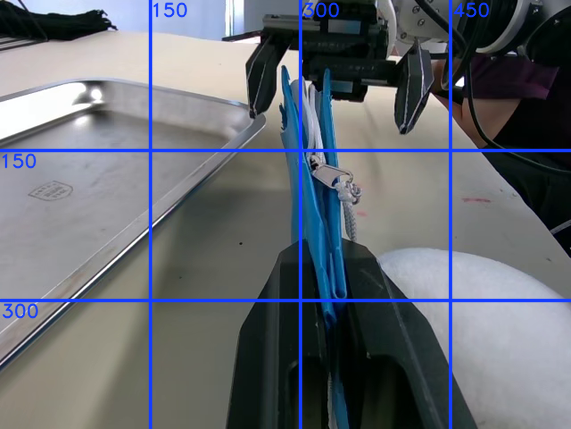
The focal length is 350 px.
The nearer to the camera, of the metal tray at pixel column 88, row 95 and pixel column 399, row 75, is pixel column 399, row 75.
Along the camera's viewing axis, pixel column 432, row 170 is eleven inches out.
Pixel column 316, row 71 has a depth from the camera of nine inches.
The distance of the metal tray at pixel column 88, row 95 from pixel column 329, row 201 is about thirteen inches.
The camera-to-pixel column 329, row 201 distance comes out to four inches.
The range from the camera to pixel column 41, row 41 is twenty-three inches.
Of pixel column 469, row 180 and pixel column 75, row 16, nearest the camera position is pixel column 469, row 180.
